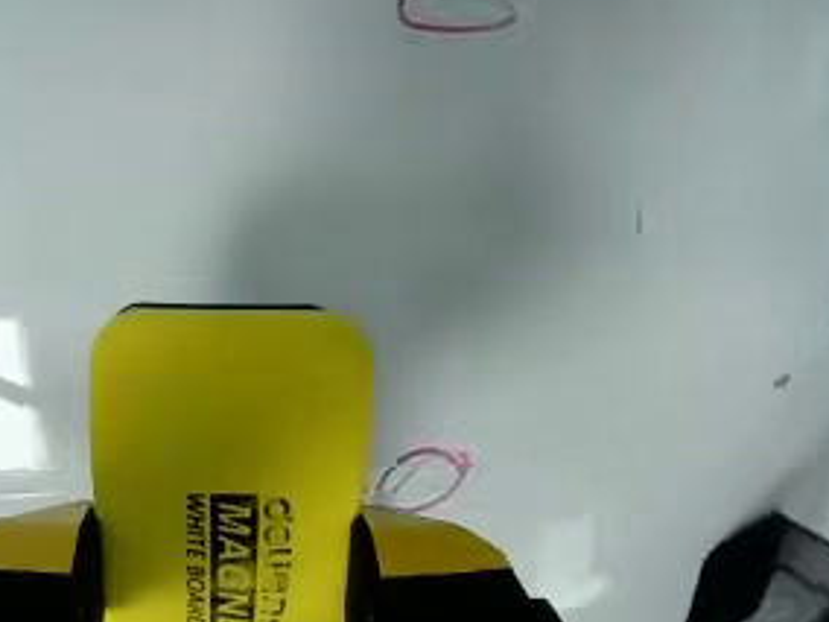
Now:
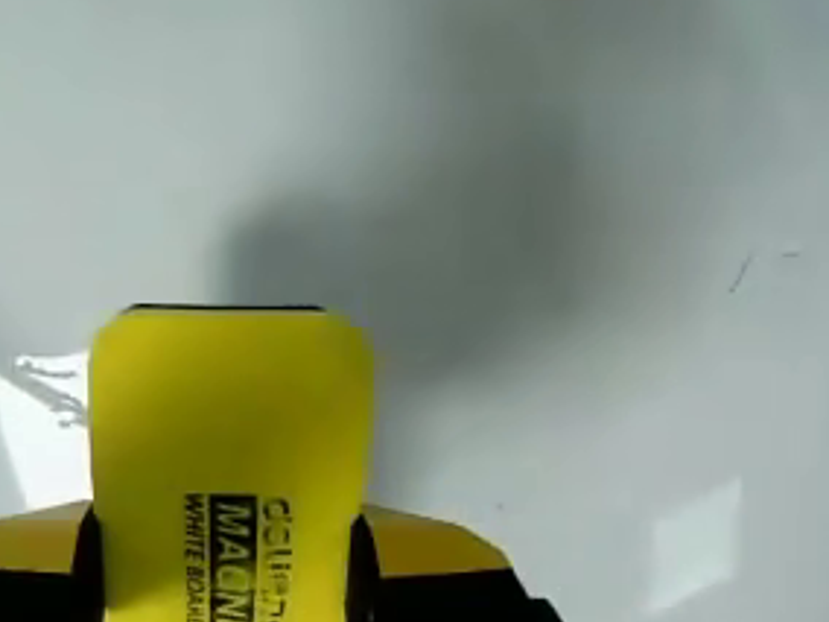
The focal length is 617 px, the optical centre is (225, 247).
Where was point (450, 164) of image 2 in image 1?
[49, 363]
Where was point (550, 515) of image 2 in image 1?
out of view
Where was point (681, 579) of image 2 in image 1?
out of view
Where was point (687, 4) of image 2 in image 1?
[391, 187]
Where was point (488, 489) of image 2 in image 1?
hidden
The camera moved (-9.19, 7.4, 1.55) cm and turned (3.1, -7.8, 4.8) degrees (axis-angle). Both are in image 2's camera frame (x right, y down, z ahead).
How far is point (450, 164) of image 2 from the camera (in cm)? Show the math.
Same point in image 1: (49, 363)
Lens distortion: too large to triangulate
Depth by eye ≈ 17.2 cm
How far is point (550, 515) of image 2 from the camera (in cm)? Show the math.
Same point in image 1: out of view, so can't triangulate
Depth by eye ≈ 17.0 cm
